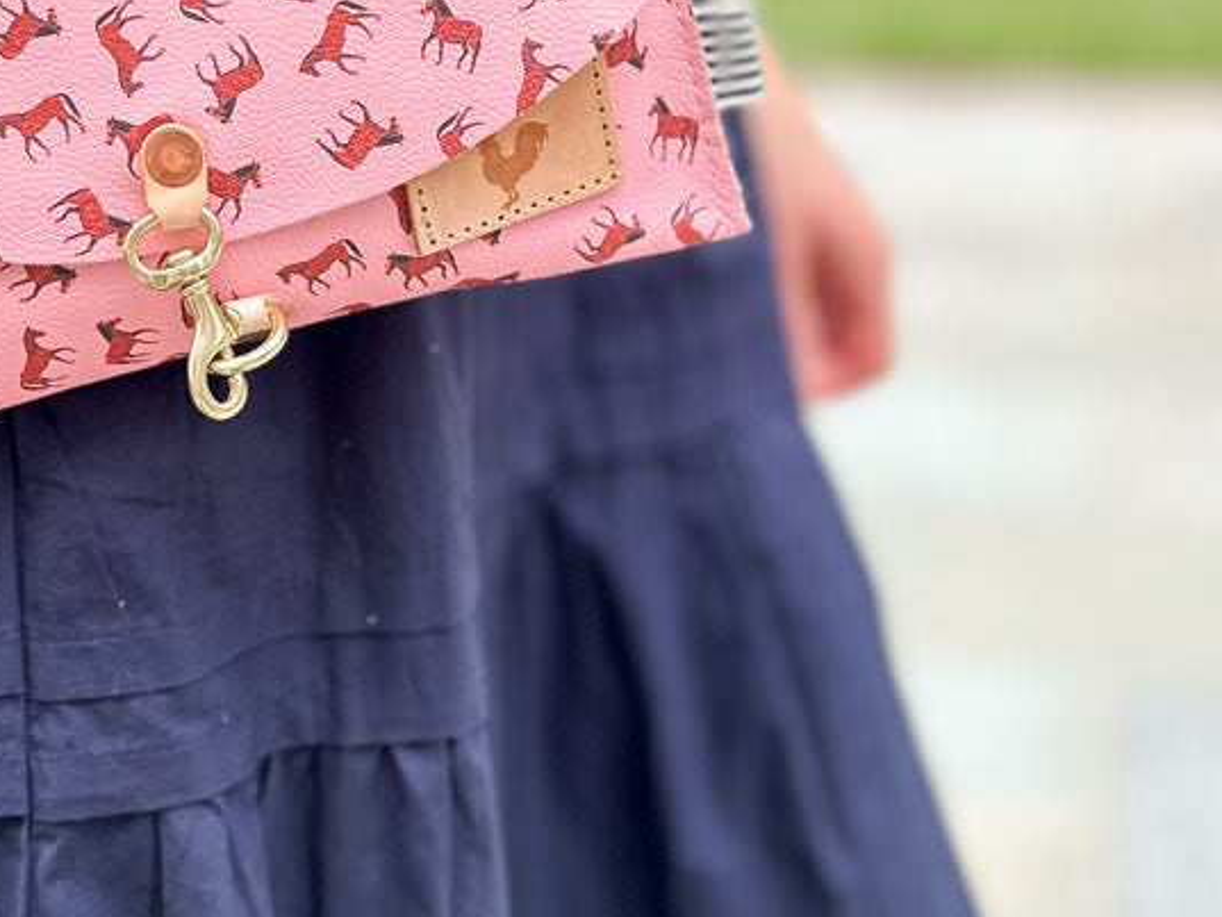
<question>Tell me the actual length of the gold clasp at pixel [194, 267].
(a) 2.3 inches
(b) 9.7 inches
(c) 4.7 inches</question>
<answer>(a)</answer>
<question>Tell me the actual length of the brown leather tag at pixel [522, 162].
(a) 16.7 inches
(b) 1.9 inches
(c) 4.0 inches
(d) 8.1 inches</question>
<answer>(b)</answer>
<question>From where this photo was taken, how far away is the brown leather tag at pixel [522, 162]?
(a) 65.0 inches
(b) 13.6 inches
(c) 29.7 inches
(d) 142.3 inches</question>
<answer>(c)</answer>
